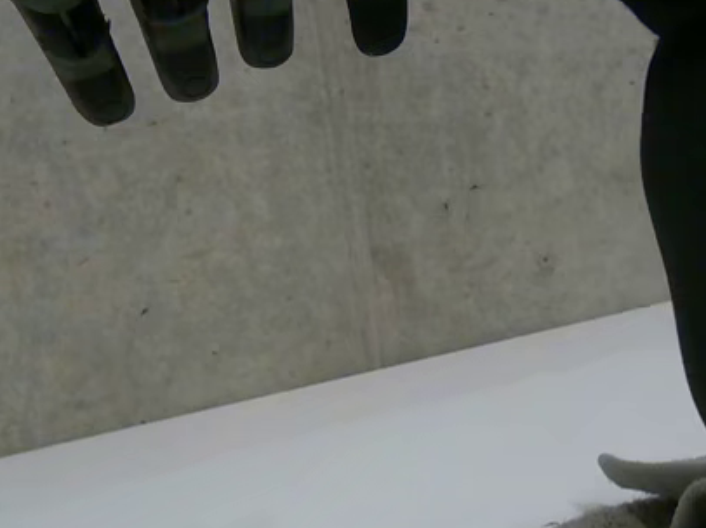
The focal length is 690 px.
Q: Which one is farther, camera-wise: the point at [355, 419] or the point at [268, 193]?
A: The point at [268, 193] lies farther out.
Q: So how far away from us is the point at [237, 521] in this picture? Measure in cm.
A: It's roughly 37.8 cm from the lens.
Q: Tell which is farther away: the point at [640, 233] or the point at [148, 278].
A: I think the point at [640, 233].
